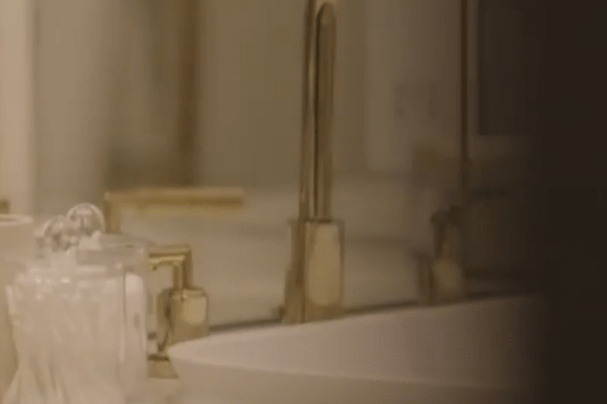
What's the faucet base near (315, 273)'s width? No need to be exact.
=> 4 cm
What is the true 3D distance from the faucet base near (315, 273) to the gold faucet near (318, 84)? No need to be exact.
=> 13 cm
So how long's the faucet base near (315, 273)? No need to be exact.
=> 7 cm
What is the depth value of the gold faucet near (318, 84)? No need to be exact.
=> 128 cm
